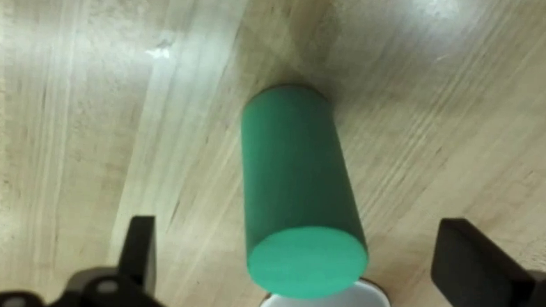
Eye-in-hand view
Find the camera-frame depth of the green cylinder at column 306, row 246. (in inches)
It's 5.9 in away.
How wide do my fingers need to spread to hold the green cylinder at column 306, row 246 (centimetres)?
Looks like 3.5 cm.
